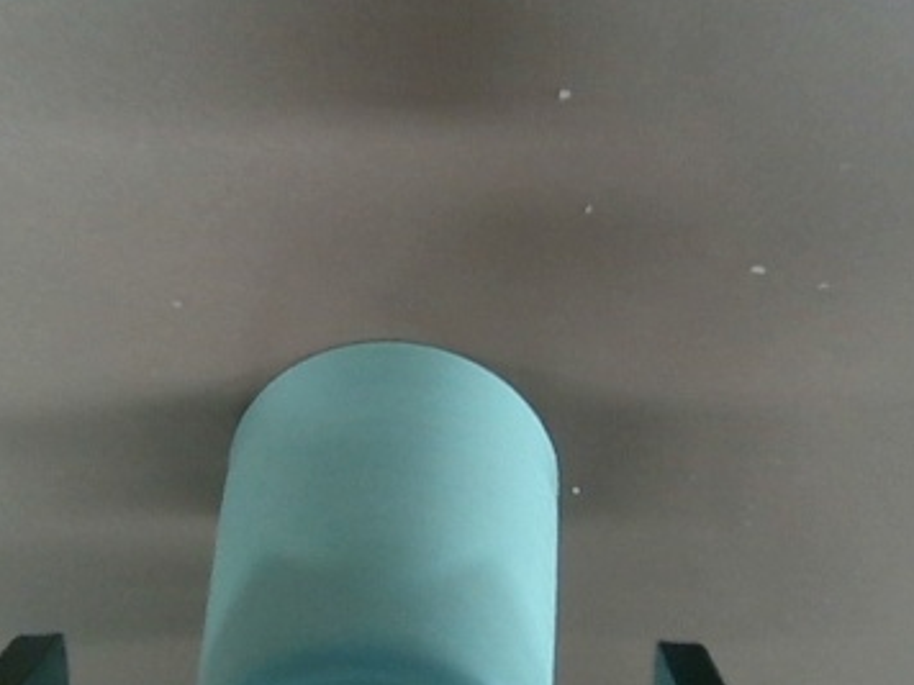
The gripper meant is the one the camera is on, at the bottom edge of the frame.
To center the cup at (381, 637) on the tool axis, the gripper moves 0.003m right and 0.014m up.
